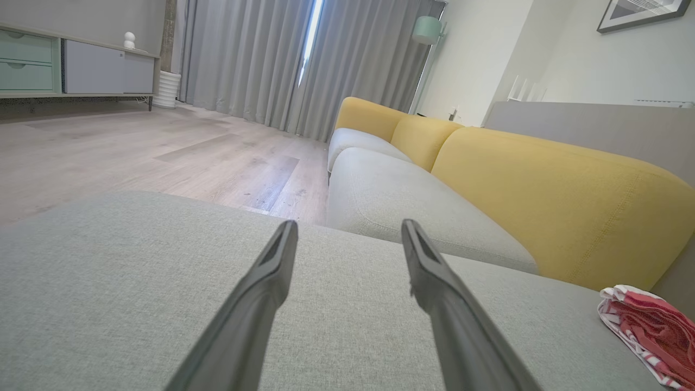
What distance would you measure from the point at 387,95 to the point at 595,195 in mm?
3164

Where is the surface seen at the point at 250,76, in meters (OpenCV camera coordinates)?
(-1.207, -1.633, 3.291)

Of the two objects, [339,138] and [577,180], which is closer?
[577,180]

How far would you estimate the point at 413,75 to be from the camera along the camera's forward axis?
342.0 cm

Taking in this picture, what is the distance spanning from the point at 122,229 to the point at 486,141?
4.451 feet

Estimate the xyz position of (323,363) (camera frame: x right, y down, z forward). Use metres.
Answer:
(-0.019, 0.124, 0.209)

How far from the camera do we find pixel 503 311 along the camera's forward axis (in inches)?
13.41

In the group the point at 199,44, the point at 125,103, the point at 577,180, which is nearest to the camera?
the point at 577,180

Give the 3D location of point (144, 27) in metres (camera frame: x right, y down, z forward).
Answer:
(-1.932, -1.719, 2.426)

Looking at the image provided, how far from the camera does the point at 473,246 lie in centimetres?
68.8

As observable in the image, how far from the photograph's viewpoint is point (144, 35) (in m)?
2.458

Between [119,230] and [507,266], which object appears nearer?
[119,230]

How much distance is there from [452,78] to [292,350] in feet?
9.264

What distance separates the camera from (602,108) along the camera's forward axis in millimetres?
1028

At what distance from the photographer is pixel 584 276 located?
68.4 cm

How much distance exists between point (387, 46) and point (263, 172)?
2575 mm

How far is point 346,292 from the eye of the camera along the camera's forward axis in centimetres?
29.4

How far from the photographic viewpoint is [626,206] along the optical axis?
62.5cm

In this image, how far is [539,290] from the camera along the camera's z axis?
1.475 ft

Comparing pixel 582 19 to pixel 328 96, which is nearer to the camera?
pixel 582 19

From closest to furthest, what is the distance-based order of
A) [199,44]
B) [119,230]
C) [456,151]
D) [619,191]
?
[119,230]
[619,191]
[456,151]
[199,44]

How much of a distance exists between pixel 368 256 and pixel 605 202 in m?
0.688

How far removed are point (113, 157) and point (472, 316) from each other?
1761 millimetres
